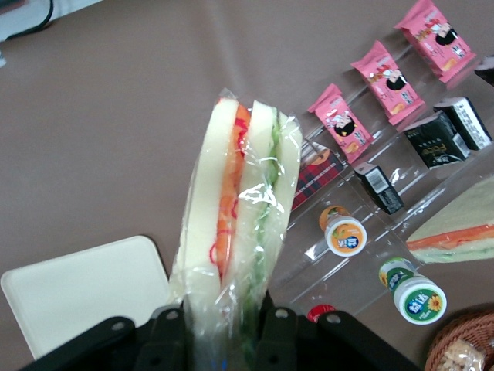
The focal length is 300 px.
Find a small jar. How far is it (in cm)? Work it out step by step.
Pixel: (421, 301)
Edge pixels: (396, 306), (425, 276)
Apparent size = √((425 − 396)² + (306 − 276)²) = 42 px
Physical size ≈ 5.1 cm
Depth = focal length × physical size ÷ apparent size = 300 × 5.1 ÷ 42 = 36.4 cm
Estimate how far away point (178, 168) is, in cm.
58.9
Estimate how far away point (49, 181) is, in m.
0.619
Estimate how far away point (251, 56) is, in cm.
53.9
